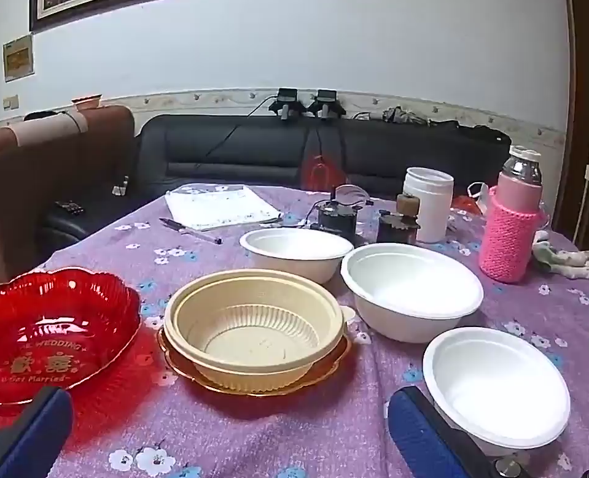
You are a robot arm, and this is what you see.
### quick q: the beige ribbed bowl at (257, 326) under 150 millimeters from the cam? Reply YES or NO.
NO

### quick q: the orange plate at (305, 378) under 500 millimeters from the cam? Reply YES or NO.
YES

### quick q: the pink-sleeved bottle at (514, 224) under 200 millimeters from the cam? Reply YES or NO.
NO

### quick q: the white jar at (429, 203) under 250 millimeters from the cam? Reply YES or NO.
NO

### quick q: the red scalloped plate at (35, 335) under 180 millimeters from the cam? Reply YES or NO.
NO

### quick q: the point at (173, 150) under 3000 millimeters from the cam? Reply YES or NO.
YES

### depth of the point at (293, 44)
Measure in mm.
1653 millimeters

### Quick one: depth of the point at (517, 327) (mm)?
381 millimeters

